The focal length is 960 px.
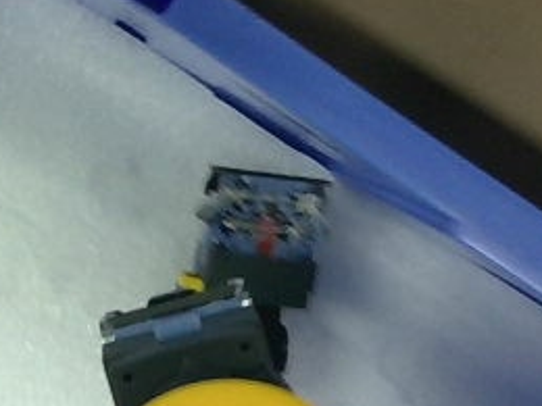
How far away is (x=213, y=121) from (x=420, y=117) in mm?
69

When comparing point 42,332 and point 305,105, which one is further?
point 42,332

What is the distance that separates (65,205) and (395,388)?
119 mm

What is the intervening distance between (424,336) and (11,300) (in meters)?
0.129

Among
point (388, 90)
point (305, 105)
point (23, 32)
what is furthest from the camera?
point (388, 90)

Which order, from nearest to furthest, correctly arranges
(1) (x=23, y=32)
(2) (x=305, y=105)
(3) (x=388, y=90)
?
1. (2) (x=305, y=105)
2. (1) (x=23, y=32)
3. (3) (x=388, y=90)

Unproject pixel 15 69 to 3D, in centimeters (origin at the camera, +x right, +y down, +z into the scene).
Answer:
(-7.7, -4.0, 28.3)

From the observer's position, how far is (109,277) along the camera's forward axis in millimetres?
293

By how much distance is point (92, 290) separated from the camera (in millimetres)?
293

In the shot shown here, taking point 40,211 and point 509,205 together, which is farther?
point 40,211

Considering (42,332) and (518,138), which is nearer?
(42,332)

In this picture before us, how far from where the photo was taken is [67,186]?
0.289m

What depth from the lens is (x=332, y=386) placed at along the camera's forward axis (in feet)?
1.013

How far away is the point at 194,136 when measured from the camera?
29.0 centimetres

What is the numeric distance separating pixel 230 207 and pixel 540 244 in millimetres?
109

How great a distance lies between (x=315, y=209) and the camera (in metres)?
0.293

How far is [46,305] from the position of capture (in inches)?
11.53

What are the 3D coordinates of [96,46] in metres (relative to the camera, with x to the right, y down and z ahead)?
(-0.052, -0.047, 0.284)

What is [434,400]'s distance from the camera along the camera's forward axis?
316 millimetres

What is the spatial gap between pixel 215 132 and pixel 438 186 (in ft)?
0.351

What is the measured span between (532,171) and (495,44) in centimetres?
4.3

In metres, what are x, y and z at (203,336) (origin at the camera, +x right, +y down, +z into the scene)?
(-0.013, 0.026, 0.191)

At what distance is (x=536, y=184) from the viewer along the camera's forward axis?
0.326m
